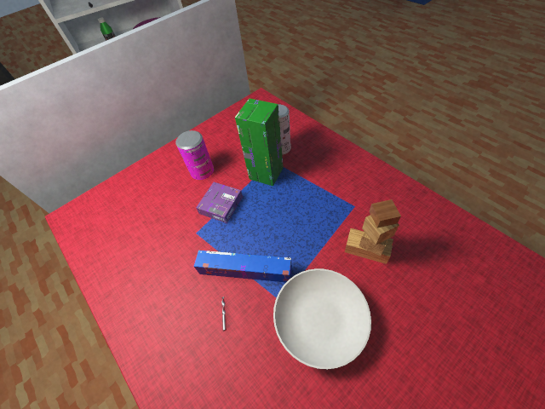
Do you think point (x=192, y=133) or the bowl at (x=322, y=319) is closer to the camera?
bowl at (x=322, y=319)
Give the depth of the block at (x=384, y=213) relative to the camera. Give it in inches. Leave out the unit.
20.2
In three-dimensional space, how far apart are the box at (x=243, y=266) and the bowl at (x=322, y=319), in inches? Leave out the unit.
7.2
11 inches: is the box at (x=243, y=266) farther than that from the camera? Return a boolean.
true
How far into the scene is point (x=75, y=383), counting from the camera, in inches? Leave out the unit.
43.4
